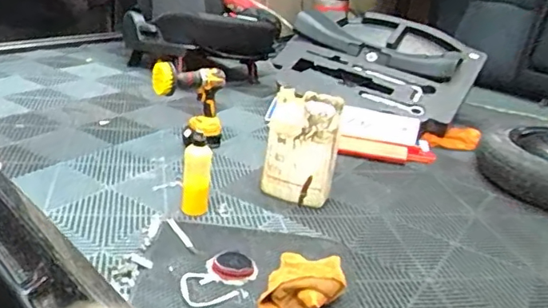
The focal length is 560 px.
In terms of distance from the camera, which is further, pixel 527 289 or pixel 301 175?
pixel 301 175

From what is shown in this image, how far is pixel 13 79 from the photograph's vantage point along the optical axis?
216.3 cm

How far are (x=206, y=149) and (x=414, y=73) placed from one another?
1.099 metres

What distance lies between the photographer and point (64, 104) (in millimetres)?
1867

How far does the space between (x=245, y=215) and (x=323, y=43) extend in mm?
1125

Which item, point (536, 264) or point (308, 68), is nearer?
point (536, 264)

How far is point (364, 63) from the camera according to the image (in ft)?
7.136

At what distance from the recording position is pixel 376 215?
1.424 metres

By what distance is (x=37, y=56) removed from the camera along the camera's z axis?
7.566 feet

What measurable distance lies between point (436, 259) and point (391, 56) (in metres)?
1.217

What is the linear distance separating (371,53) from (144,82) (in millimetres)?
891

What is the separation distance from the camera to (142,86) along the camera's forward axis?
2.100 m

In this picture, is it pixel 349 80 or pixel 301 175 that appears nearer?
pixel 301 175

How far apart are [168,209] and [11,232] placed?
99.4 centimetres

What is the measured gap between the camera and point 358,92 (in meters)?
2.119

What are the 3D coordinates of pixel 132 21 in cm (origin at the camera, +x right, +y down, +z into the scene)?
(-59.1, -55.1, 234.2)

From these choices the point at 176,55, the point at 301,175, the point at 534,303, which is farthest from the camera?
the point at 176,55

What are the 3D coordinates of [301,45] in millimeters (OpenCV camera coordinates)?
(114, -451, 2324)

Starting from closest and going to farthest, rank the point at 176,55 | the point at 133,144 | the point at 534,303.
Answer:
the point at 534,303 < the point at 133,144 < the point at 176,55

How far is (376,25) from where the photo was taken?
2.493 metres

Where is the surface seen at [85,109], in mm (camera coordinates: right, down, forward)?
(-609, -143, 1817)

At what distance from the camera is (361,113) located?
2.076 metres

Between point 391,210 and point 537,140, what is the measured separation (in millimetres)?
695
